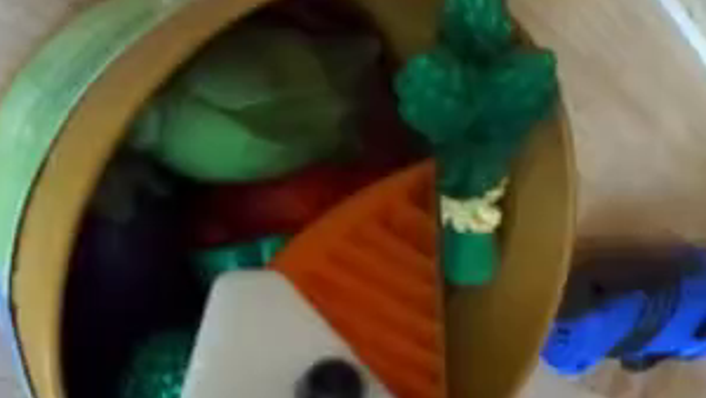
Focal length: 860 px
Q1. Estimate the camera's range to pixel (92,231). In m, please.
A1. Roughly 0.184 metres from the viewpoint.

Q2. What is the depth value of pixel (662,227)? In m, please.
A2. Depth: 0.439 metres.

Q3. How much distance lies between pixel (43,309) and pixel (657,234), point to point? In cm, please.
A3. That's roughly 35.8 centimetres.

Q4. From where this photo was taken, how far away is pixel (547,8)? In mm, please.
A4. 356 millimetres from the camera.

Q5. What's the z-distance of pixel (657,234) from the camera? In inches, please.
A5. Maybe 17.2 inches.

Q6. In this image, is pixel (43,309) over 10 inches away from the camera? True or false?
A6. false

